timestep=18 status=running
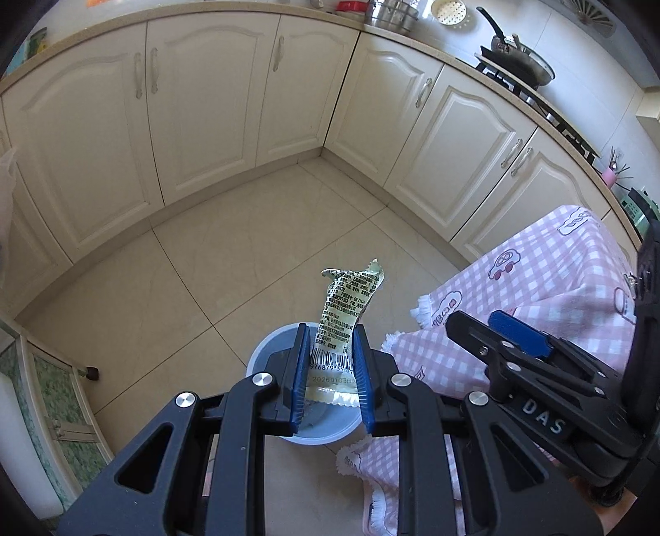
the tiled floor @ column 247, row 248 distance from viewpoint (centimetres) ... 87.9
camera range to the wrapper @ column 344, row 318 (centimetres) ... 12.5
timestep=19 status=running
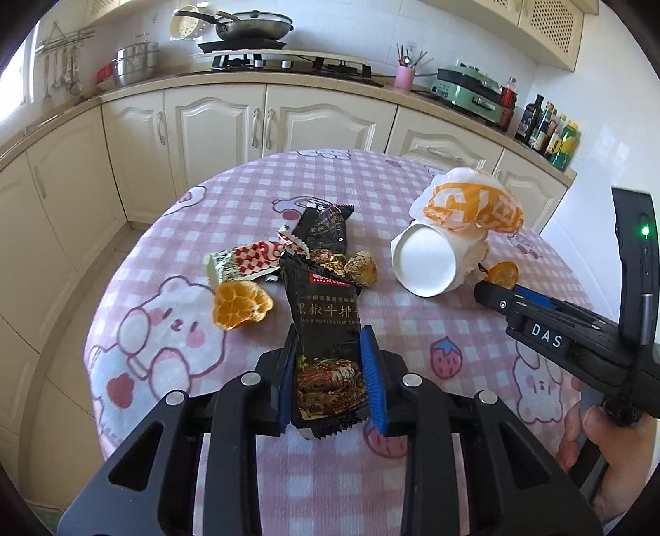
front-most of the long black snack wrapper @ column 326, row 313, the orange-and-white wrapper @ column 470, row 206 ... long black snack wrapper
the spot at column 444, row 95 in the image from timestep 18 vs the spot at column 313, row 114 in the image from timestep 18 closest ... spot at column 444, row 95 in the image from timestep 18
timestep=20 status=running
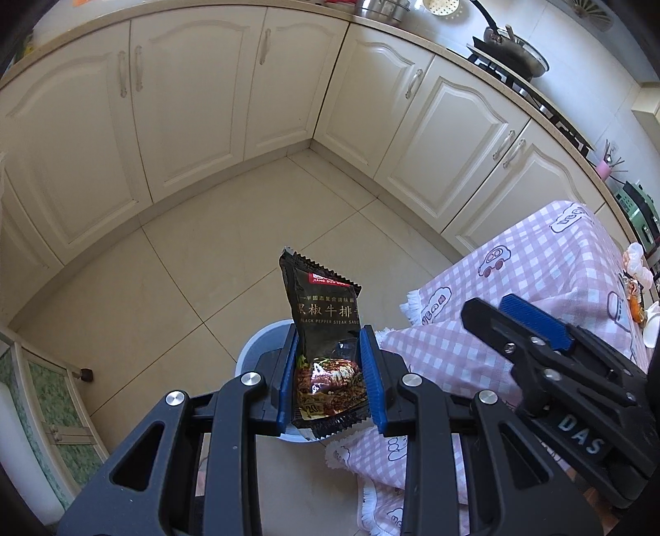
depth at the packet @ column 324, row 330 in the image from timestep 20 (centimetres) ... 12.0
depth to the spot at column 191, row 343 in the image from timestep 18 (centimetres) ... 64.4
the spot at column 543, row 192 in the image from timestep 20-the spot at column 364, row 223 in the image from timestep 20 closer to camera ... spot at column 543, row 192 in the image from timestep 20
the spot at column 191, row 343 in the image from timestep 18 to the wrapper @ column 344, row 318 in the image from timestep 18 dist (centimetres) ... 69.2
